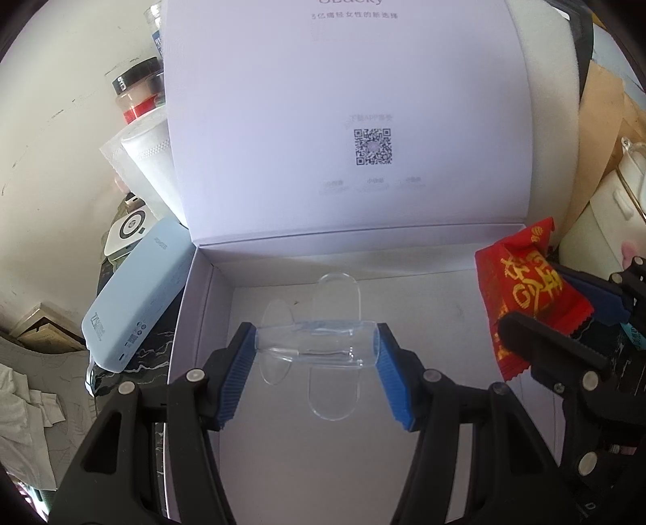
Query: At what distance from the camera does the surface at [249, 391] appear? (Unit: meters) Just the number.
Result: 0.144
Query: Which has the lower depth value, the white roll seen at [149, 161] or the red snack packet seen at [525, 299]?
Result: red snack packet
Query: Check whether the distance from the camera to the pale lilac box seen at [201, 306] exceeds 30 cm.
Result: No.
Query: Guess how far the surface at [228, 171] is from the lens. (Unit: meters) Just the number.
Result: 0.123
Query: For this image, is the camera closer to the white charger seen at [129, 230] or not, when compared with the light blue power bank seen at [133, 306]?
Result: No.
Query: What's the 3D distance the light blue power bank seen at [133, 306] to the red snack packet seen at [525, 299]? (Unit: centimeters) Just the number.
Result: 25.2
